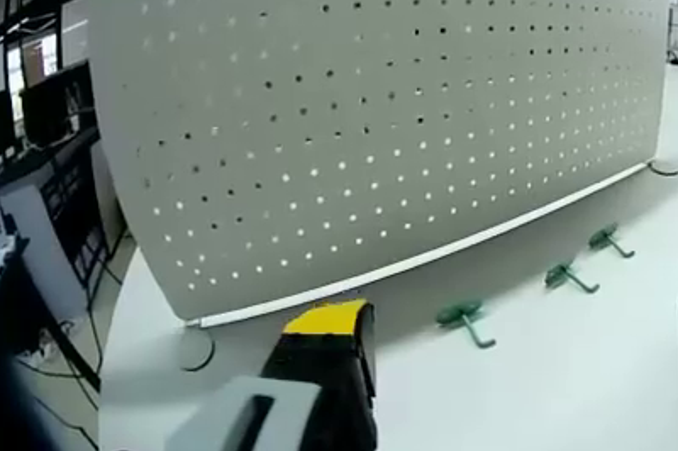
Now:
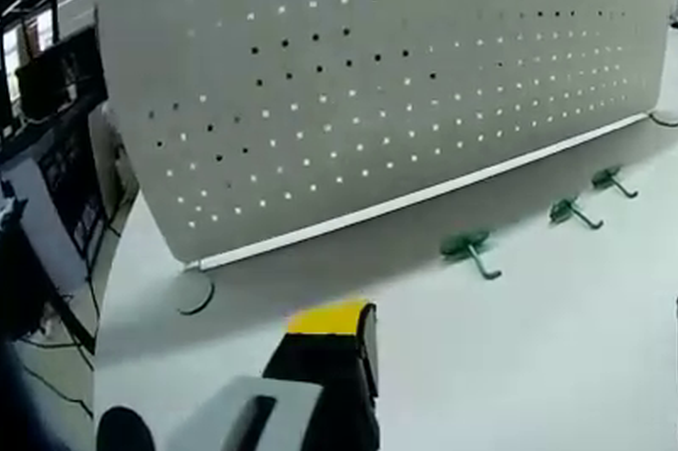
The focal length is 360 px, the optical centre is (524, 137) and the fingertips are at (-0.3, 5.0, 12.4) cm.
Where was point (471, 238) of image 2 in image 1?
[464, 308]
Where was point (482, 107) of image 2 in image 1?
[476, 172]
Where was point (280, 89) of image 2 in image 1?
[272, 157]
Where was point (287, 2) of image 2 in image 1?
[271, 45]
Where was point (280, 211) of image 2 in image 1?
[277, 276]
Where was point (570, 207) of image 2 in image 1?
[565, 272]
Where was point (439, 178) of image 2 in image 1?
[435, 243]
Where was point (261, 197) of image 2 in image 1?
[258, 263]
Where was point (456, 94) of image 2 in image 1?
[450, 158]
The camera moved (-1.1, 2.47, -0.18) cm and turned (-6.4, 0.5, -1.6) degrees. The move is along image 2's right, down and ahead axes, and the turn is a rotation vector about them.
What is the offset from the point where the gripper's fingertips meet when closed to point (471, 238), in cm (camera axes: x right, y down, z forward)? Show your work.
Same point in image 1: (464, 308)
Lens distortion: too large to triangulate
Depth by eye ≈ 29.4 cm
Right of the camera ≈ -4.5 cm
Down from the camera ≈ 8.6 cm
Offset = (right, down, depth) - fingertips = (-4.5, 8.6, 29.4) - (-0.3, 5.0, 12.4) = (-4.2, 3.6, 17.0) cm
Between the fingers? no
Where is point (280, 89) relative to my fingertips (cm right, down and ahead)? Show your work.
Same point in image 1: (272, 157)
Lens distortion: too large to triangulate
Depth by eye ≈ 23.2 cm
Right of the camera ≈ -19.1 cm
Down from the camera ≈ -3.8 cm
Offset = (right, down, depth) - fingertips = (-19.1, -3.8, 23.2) - (-0.3, 5.0, 12.4) = (-18.8, -8.8, 10.8) cm
Between the fingers? no
